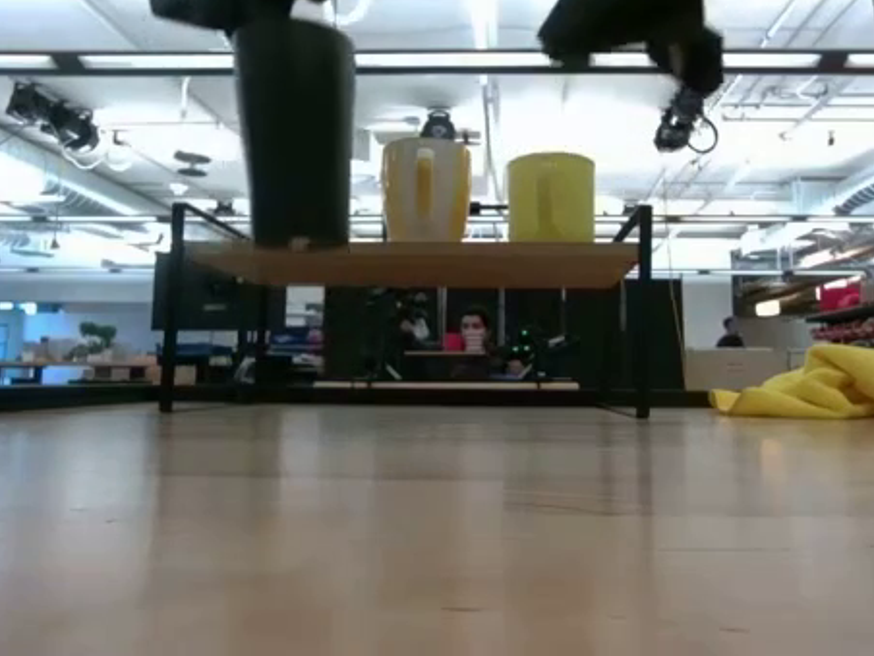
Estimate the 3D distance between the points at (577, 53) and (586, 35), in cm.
1.3
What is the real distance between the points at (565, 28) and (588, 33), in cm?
2.3
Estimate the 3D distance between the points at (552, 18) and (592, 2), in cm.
2.2
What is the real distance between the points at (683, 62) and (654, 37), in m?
0.07
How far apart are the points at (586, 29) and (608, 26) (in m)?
0.02
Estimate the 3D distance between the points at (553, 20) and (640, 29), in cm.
4.5
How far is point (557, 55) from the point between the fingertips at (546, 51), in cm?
0.7
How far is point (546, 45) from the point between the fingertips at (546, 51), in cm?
0.9
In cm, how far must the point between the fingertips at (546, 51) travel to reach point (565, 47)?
1.1
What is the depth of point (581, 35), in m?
0.33
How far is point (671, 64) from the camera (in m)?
0.39
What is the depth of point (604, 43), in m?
0.32
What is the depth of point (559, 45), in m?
0.32
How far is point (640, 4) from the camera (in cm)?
33.0
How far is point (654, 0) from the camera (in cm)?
33.0
